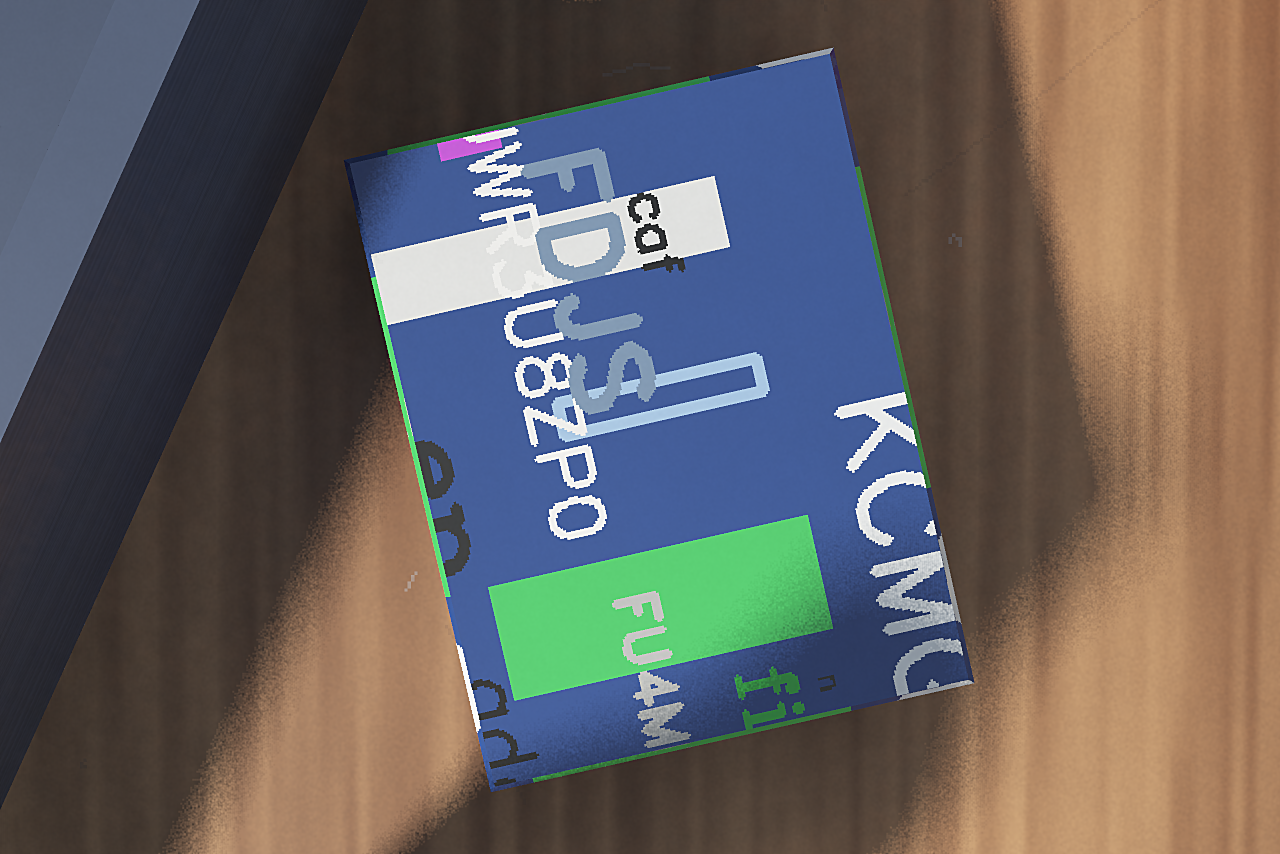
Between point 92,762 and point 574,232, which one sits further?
point 92,762

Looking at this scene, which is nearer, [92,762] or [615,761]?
[615,761]

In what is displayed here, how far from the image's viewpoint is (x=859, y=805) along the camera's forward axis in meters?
0.27

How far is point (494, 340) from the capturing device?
0.24m

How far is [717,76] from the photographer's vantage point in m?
0.24

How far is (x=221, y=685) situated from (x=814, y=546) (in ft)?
0.31

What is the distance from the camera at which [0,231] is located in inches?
10.50

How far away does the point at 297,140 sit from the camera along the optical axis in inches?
10.43

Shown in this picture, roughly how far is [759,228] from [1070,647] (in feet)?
0.27

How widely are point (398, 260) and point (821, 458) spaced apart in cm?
6.3

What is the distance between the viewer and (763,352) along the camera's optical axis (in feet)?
0.80

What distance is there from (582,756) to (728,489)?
42mm

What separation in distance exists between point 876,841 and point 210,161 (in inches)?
5.53

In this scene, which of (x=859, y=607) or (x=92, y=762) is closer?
(x=859, y=607)

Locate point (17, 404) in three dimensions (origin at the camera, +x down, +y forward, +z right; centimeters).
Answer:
(-0.2, 19.6, -6.8)

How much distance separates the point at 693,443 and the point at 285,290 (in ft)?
0.23

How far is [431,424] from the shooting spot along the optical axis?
24.4cm

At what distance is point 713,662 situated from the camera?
0.803ft

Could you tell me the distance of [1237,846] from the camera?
27.3cm

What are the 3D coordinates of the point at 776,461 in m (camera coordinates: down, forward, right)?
(0.005, 0.244, 0.019)

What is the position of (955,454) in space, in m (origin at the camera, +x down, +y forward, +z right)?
(0.004, 0.271, 0.048)
